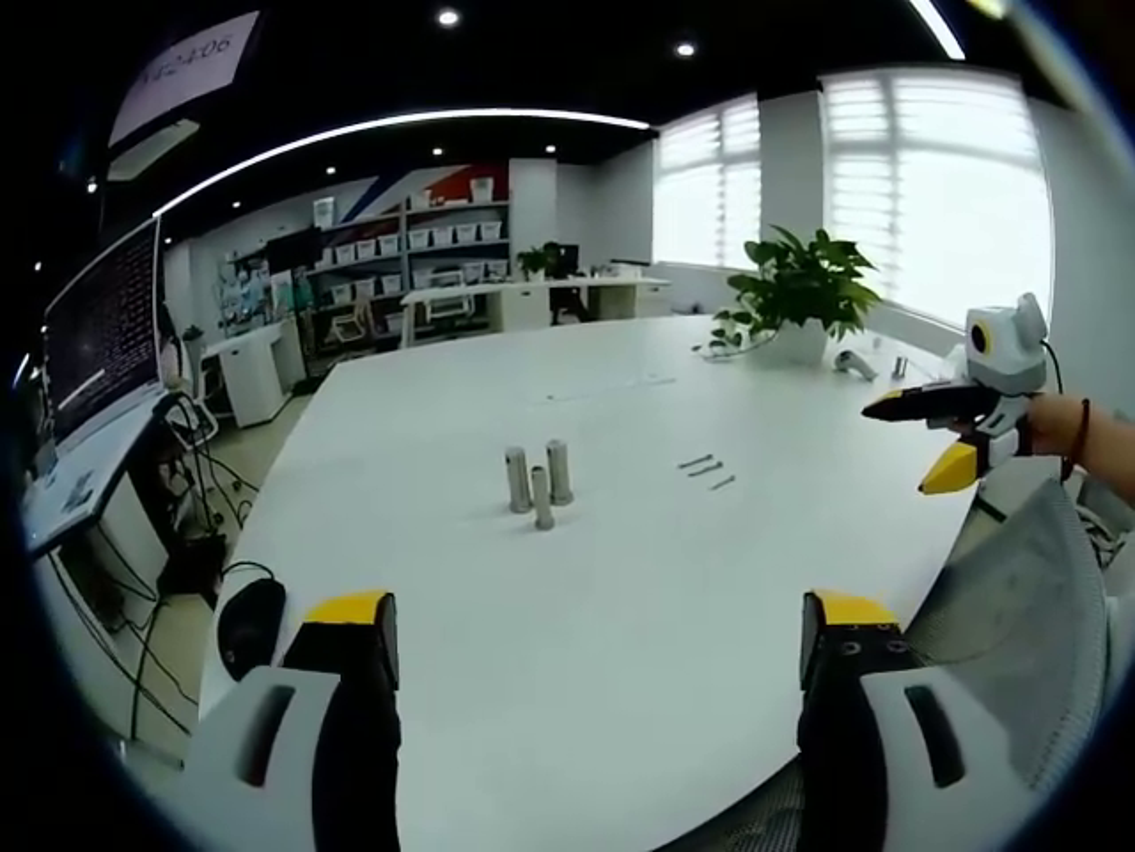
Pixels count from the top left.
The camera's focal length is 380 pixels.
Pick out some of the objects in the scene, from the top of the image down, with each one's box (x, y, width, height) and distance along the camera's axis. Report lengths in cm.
1. white storage bin: [470, 178, 25, 26]; 424.1 cm
2. white storage bin: [456, 224, 21, 21]; 438.5 cm
3. green potted plant: [709, 225, 171, 141]; 75.1 cm
4. white storage bin: [463, 261, 23, 23]; 465.6 cm
5. white desk: [401, 277, 269, 71]; 286.8 cm
6. white desk: [232, 318, 738, 534]; 32.2 cm
7. metal cylinder: [546, 440, 27, 66]; 37.2 cm
8. metal cylinder: [505, 447, 27, 66]; 36.1 cm
9. metal cylinder: [532, 467, 23, 64]; 34.2 cm

